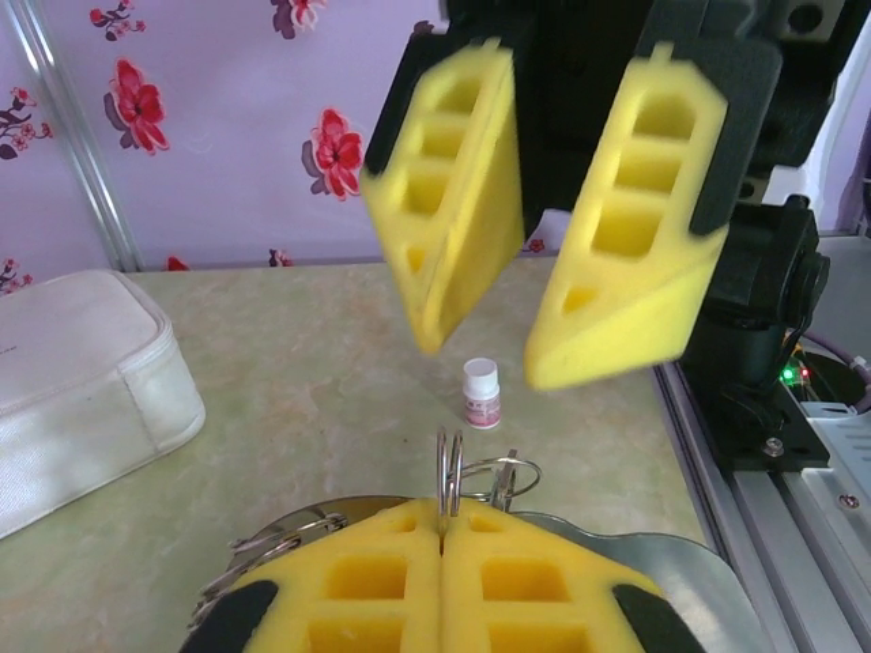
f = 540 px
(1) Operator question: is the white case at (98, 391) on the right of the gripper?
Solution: no
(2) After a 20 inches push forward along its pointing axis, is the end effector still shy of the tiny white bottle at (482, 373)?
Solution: no
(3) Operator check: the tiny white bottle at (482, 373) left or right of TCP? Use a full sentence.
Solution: In this image, the tiny white bottle at (482, 373) sits on the gripper's right.
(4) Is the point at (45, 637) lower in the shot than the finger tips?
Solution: Yes.
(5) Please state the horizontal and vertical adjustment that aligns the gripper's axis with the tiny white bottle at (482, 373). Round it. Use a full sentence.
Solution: To center the tiny white bottle at (482, 373) on the tool axis, the gripper moves 0.03 meters to the right and 0.15 meters down.
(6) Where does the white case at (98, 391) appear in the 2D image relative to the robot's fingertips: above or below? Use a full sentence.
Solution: The white case at (98, 391) appears above the robot's fingertips in the 2D image.
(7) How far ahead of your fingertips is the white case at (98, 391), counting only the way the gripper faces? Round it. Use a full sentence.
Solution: Looking down the gripper's axis, the fingertips are behind the white case at (98, 391) by 0.23 meters.
